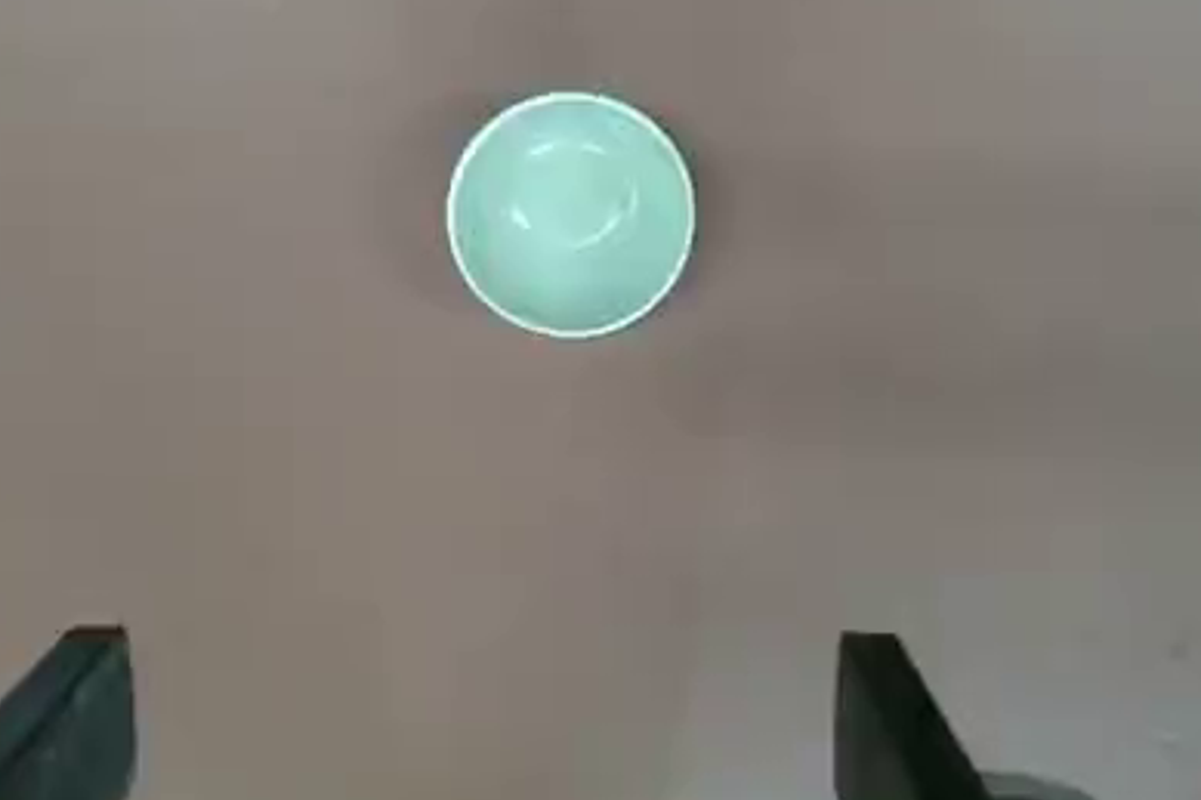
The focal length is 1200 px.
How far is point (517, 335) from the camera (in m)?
0.649
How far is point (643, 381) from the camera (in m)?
0.654
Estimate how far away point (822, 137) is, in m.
0.629
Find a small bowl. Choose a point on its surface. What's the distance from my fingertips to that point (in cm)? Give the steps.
Where the fingertips would meet: at (491, 653), depth ~ 15.6 cm
Small bowl: at (569, 211), depth ~ 62.1 cm
Forward = object depth - fingertip depth = 62.1 - 15.6 = 46.5 cm
Right of the fingertips ~ 1.6 cm
Down from the fingertips ~ -7.8 cm
Distance = sqrt(forward**2 + right**2 + down**2) = sqrt(46.5**2 + 1.6**2 + (-7.8)**2) = 47.2 cm
